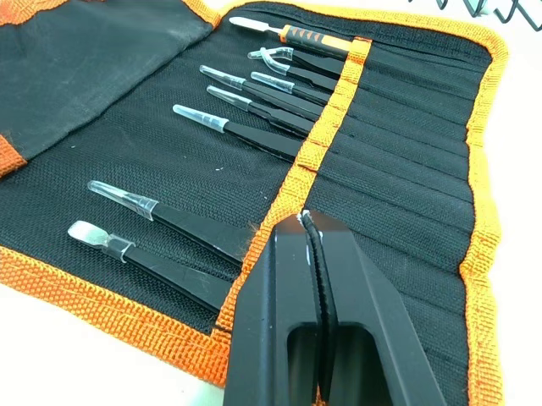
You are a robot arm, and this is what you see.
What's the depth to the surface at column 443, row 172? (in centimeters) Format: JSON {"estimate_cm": 13.1}
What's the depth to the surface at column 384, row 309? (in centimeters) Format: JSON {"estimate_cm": 6.1}
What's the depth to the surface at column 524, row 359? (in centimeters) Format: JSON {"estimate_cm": 8.7}
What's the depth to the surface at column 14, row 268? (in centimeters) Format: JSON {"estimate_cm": 9.1}
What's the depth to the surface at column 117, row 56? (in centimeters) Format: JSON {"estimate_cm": 15.4}
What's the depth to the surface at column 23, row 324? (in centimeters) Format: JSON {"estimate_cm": 8.3}
